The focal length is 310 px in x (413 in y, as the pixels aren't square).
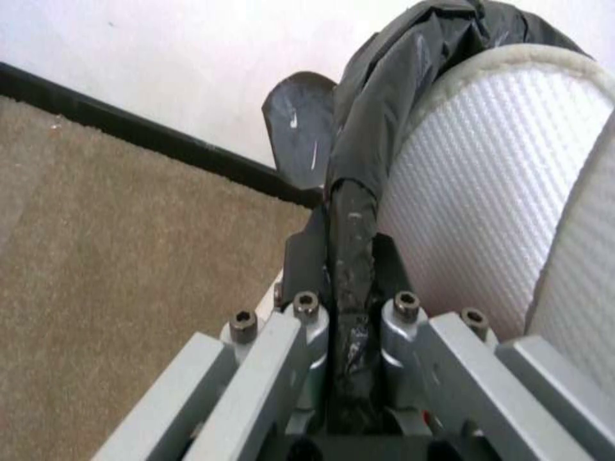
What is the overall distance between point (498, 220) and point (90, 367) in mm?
484

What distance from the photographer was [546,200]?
13.2 centimetres

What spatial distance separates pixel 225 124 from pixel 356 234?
0.448 m

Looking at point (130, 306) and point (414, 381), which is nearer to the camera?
point (414, 381)

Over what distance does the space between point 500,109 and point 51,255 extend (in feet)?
1.786

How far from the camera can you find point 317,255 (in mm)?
107

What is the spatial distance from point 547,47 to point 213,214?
0.511 m

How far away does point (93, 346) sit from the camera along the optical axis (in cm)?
42.0

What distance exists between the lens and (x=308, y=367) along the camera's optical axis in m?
0.086

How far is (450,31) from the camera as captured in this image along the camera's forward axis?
0.126 metres

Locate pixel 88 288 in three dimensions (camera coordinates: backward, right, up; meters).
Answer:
(-0.441, -0.312, -0.063)

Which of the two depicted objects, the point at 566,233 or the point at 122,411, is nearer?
the point at 566,233

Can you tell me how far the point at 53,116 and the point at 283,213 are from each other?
0.402 metres

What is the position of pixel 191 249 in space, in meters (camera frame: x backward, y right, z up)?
(-0.519, -0.193, -0.024)

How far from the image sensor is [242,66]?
0.420 metres

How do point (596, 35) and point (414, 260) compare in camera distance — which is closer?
point (414, 260)

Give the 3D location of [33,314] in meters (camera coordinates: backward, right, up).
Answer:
(-0.407, -0.361, -0.083)

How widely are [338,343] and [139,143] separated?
0.558 metres

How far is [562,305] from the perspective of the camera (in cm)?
13.5

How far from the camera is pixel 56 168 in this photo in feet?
1.571

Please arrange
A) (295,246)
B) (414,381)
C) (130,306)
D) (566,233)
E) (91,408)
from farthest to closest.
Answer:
(130,306) → (91,408) → (566,233) → (295,246) → (414,381)

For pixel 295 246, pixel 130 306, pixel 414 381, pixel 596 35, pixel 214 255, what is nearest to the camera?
pixel 414 381

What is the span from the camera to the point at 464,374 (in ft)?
0.229
